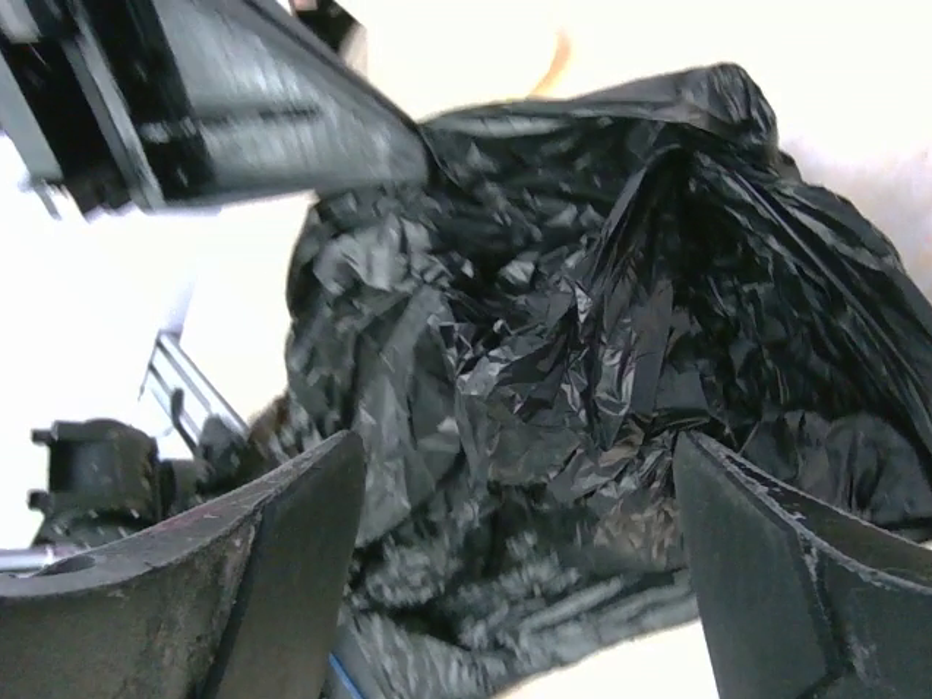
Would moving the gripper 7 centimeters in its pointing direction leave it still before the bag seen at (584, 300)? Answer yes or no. no
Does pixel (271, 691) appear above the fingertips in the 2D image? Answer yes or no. No.
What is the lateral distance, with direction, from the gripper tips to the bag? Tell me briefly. About 1.7 centimeters right, I think.
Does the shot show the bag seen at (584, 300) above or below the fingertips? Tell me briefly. In the shot, the bag seen at (584, 300) is above the fingertips.
